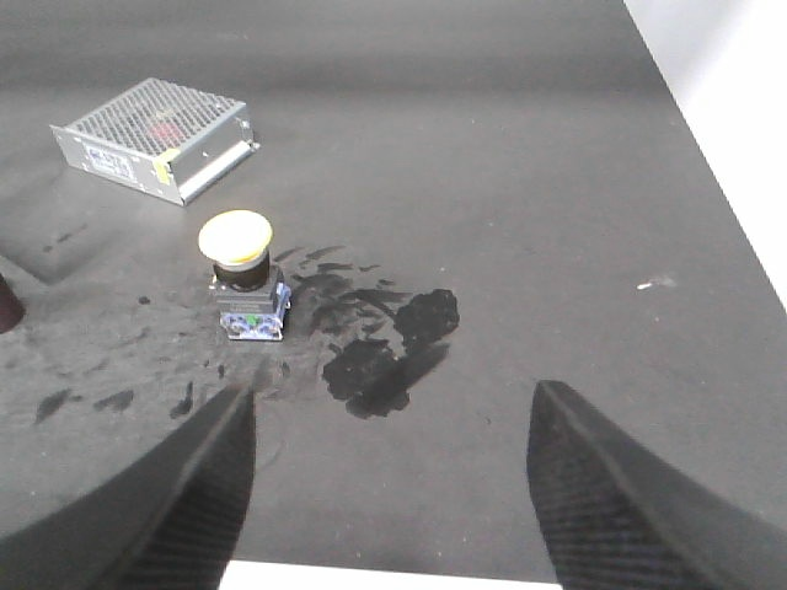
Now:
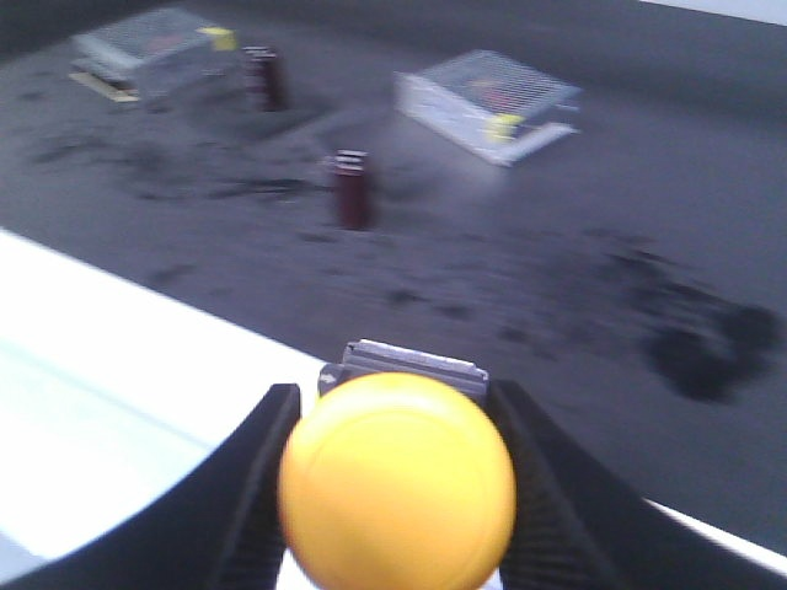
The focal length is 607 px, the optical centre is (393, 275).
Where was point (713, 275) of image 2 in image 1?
[396, 269]
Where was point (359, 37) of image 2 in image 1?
[27, 90]
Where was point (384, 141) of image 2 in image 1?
[47, 210]
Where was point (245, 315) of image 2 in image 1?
out of view
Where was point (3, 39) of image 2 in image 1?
out of view
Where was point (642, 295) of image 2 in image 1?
[325, 314]
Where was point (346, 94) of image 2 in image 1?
[5, 163]
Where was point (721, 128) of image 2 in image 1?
[409, 104]
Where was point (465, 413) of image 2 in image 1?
out of view
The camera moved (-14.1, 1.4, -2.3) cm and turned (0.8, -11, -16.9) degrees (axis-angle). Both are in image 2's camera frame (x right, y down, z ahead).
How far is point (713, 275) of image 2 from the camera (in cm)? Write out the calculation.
Same point in image 1: (396, 269)
Lens distortion: small
With the camera's turn undone = (396, 269) rotated by (-0.8, 11, 16.9) degrees = (513, 296)
Disparity in x = 513 - 713 = -200 px
Pixels from centre = 513 - 393 = 120 px
Depth = (focal length * move right - pixels from centre * move ahead) / disparity = (607 * (-14.1) - 120 * (-2.3)) / (-200) = (-8558.7 - (-276)) / (-200) = -8282.7 / (-200) = 41.4 cm
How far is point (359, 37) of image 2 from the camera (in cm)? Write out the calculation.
Same point in image 1: (27, 90)
Lens distortion: small
With the camera's turn undone = (27, 90) rotated by (-0.8, 11, 16.9) degrees = (231, 40)
Disparity in x = 231 - 359 = -128 px
Pixels from centre = 231 - 393 = -162 px
Depth = (focal length * move right - pixels from centre * move ahead) / disparity = (607 * (-14.1) - (-162) * (-2.3)) / (-128) = (-8558.7 - 372.6) / (-128) = -8931.3 / (-128) = 69.8 cm
